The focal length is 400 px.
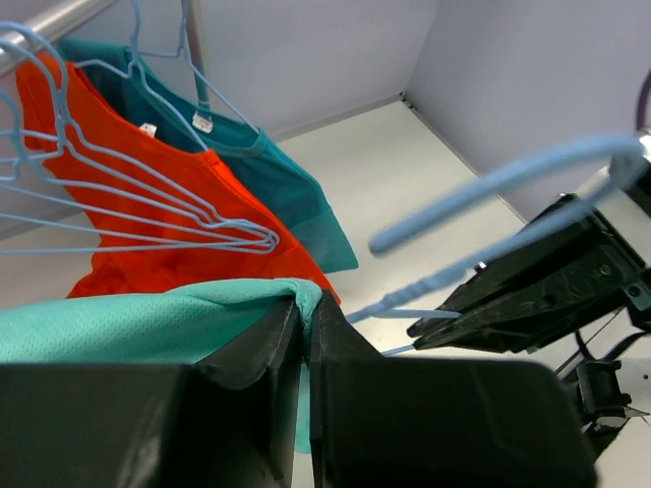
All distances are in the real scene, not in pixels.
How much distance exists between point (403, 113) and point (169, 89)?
27.13 inches

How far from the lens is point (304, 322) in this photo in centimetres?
11.4

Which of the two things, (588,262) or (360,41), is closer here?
(588,262)

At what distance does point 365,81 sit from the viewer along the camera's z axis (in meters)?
0.958

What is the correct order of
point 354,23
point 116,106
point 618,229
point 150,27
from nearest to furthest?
point 618,229 < point 116,106 < point 150,27 < point 354,23

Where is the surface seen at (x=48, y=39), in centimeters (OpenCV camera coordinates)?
(-19.8, -15.3, 28.5)

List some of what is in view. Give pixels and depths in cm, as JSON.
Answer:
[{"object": "fabric", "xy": [299, 295], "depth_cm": 12.3}]

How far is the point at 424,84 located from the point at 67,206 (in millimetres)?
867

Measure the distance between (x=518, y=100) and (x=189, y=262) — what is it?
0.743 meters

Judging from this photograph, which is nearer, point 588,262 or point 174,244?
point 588,262

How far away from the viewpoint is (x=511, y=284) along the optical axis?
0.245m

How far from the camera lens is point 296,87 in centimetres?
84.4

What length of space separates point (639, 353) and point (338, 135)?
75.7 cm

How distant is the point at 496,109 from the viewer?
0.886m

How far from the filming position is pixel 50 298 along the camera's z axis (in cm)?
64.9

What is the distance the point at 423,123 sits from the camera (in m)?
1.020

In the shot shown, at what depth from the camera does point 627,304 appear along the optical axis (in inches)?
9.24

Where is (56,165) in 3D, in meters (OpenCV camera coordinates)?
(-0.389, -0.125, 0.578)
